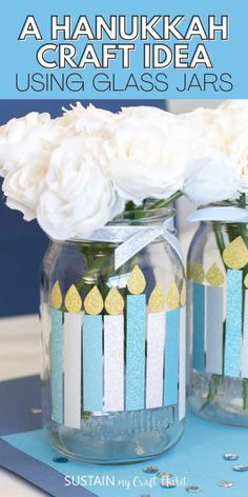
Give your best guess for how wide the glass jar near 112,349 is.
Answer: roughly 0.096 m
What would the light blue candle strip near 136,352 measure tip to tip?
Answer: roughly 0.077 m
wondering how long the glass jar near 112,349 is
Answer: roughly 0.166 m
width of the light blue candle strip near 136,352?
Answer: roughly 0.012 m
